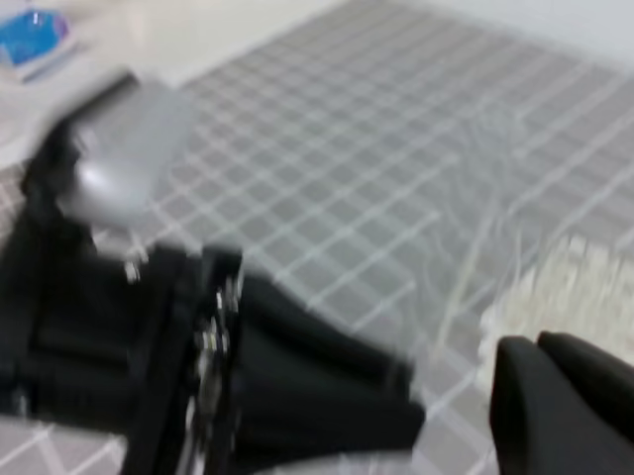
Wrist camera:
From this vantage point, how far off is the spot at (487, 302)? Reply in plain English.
From the lens, the spot at (487, 302) is about 476 mm away.
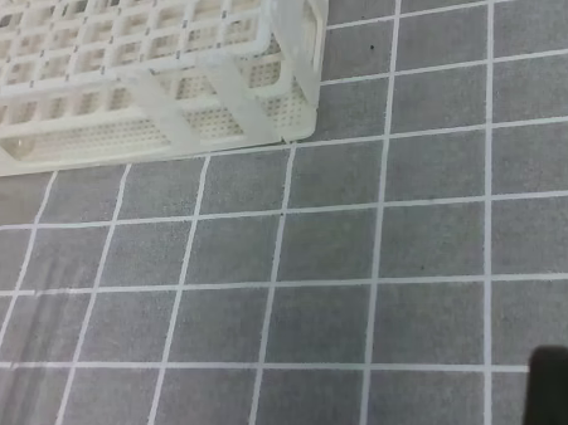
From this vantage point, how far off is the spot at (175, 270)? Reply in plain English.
From the lens, the spot at (175, 270) is about 366 mm away.
